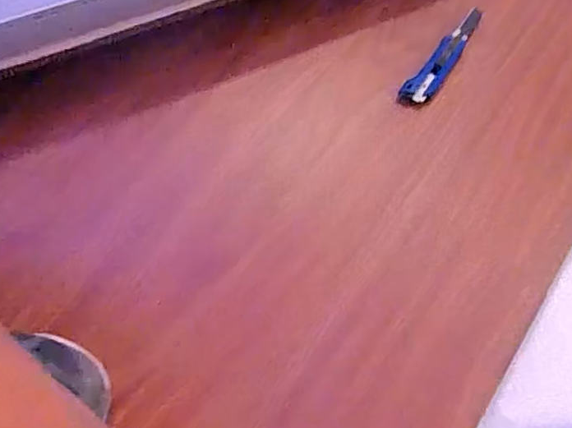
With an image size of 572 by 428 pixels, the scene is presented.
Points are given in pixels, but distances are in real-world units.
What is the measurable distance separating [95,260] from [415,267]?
0.358 meters

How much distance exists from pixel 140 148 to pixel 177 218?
11.1cm

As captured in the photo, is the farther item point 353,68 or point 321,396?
point 353,68

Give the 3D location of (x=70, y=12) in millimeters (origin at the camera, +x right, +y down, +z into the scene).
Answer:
(-275, -256, 666)

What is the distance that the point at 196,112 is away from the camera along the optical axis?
0.680 m

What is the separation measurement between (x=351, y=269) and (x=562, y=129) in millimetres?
354

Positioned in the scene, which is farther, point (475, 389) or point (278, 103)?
point (278, 103)

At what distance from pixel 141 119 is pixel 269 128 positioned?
166 mm

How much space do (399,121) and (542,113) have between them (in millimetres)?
197

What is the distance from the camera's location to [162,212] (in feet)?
2.049

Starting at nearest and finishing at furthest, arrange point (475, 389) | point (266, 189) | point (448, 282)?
point (475, 389) < point (448, 282) < point (266, 189)

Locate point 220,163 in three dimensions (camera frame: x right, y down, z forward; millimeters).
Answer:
(-82, -64, 653)

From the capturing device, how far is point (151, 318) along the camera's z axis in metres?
0.555

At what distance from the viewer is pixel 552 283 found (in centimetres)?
57.9

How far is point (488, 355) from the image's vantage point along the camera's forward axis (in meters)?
0.528

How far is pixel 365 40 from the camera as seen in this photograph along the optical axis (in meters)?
0.711

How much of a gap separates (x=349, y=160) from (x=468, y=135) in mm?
159

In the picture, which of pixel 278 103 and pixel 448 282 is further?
pixel 278 103

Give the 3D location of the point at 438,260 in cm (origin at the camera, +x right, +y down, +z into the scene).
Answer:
(17.2, 5.2, 59.3)

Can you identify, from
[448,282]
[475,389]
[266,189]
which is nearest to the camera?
[475,389]

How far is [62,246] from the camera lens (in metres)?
0.584

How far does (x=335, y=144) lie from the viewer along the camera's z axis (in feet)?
2.145

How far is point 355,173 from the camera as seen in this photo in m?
0.639
